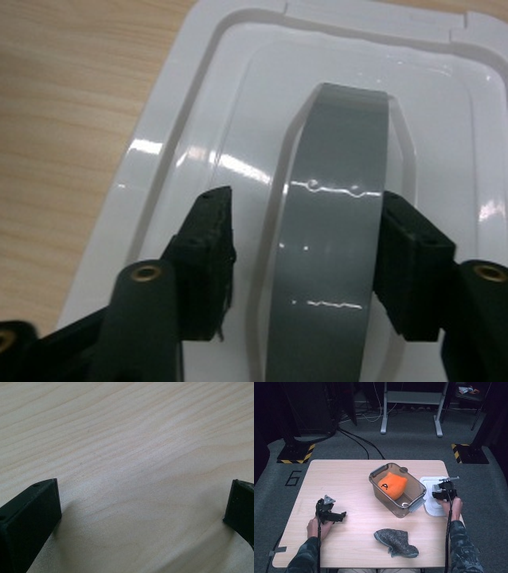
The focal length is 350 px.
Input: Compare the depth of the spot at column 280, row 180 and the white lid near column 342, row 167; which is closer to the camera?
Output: white lid near column 342, row 167
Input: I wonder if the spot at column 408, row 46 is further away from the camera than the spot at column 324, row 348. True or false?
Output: true
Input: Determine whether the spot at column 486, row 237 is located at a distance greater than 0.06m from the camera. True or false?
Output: true
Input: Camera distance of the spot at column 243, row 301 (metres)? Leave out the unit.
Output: 0.125
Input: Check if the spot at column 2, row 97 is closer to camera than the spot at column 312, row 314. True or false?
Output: false
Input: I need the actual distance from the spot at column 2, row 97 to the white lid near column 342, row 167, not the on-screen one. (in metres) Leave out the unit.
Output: 0.158
